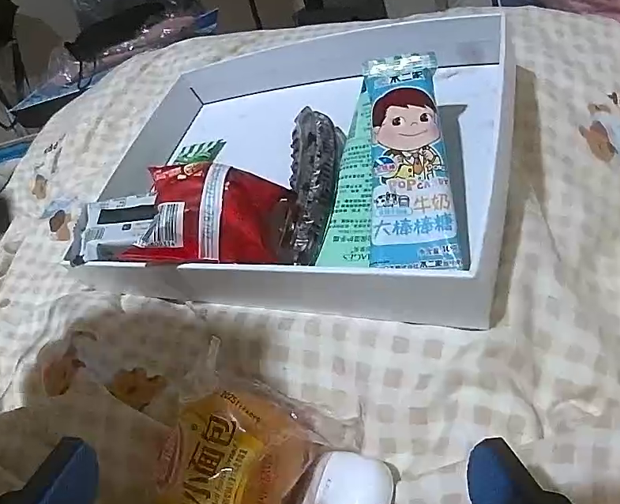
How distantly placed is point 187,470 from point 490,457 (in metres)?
0.114

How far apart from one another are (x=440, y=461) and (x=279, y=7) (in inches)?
77.88

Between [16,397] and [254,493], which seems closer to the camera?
[254,493]

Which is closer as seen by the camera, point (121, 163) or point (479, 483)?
point (479, 483)

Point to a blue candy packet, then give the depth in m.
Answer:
(407,160), 0.220 m

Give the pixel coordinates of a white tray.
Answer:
[504, 176]

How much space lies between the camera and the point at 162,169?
0.860 ft

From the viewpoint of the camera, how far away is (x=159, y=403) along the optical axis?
225 mm

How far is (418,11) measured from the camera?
5.508 ft

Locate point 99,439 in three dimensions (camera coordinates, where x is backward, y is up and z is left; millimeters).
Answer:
(-200, -86, 99)

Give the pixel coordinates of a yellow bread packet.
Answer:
[219, 472]

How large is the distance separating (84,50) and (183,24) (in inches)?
9.13

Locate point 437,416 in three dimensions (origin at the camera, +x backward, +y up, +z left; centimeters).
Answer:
(-17.9, -6.3, -5.1)

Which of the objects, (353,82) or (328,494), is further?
(353,82)

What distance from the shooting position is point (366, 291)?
192 millimetres

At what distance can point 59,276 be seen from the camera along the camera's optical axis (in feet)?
1.085

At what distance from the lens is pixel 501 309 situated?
0.187m

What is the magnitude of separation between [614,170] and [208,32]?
42.33 inches

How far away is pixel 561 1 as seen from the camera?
560mm

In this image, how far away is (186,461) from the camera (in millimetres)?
166
